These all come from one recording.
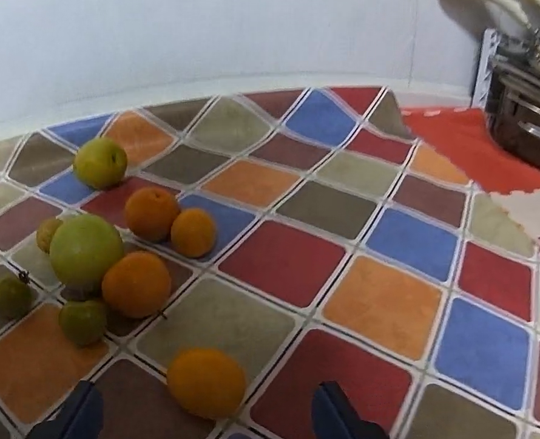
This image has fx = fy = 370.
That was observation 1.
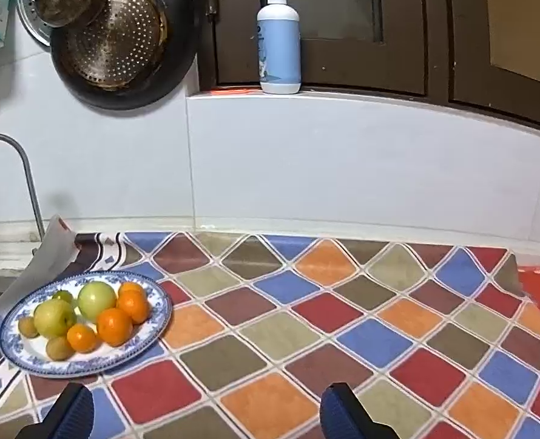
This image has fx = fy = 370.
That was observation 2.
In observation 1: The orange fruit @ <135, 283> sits 7.5 inches from the camera.
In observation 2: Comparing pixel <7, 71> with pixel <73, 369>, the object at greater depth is pixel <7, 71>.
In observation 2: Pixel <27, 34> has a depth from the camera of 18.1 inches.
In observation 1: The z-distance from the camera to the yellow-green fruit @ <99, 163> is 12.0 inches.
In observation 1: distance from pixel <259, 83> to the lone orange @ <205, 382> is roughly 14.5 inches
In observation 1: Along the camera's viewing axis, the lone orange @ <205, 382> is 5.9 inches out.
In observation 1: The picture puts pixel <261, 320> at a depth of 8.3 inches.
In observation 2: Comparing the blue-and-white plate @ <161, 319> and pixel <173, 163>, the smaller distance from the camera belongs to the blue-and-white plate @ <161, 319>.
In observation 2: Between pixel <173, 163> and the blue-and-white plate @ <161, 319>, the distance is 9.6 inches.
